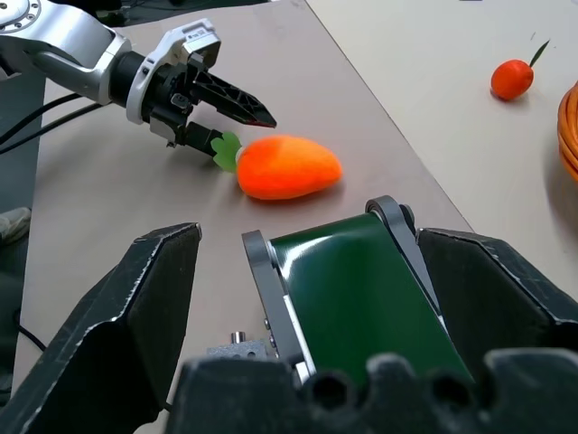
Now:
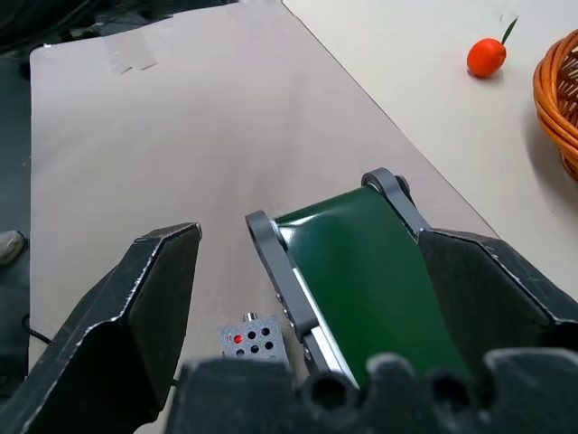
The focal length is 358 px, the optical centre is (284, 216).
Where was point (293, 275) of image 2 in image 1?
[283, 303]
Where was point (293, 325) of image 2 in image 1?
[277, 356]
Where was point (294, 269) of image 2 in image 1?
[285, 297]
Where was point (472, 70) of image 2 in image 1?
[496, 92]
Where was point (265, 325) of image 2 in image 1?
[252, 348]
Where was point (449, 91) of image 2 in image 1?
[469, 113]
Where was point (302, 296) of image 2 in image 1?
[289, 326]
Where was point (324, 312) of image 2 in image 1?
[310, 347]
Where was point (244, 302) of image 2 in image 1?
[234, 319]
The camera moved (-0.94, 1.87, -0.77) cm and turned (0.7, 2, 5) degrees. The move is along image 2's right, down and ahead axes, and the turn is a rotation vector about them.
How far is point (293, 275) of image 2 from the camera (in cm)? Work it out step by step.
In image 1: (283, 303)
Lens distortion: small
With the camera's turn undone = (283, 303) rotated by (-0.7, -2, -5) degrees = (278, 308)
Parallax in y = 308 - 275 = 33 px
Pixels from centre = 308 - 216 = 92 px
Depth = (focal length · move down - pixels from centre · move ahead) / parallax = (358 · 1.87 - 92 · (-0.77)) / 33 = (669.46 - (-70.84)) / 33 = 740.3 / 33 = 22.4 cm
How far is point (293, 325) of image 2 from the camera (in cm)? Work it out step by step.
In image 1: (277, 356)
Lens distortion: small
With the camera's turn undone = (277, 356) rotated by (-0.7, -2, -5) degrees = (277, 362)
Parallax in y = 362 - 325 = 37 px
Pixels from centre = 362 - 216 = 146 px
Depth = (focal length · move down - pixels from centre · move ahead) / parallax = (358 · 1.87 - 146 · (-0.77)) / 37 = (669.46 - (-112.42)) / 37 = 781.88 / 37 = 21.1 cm
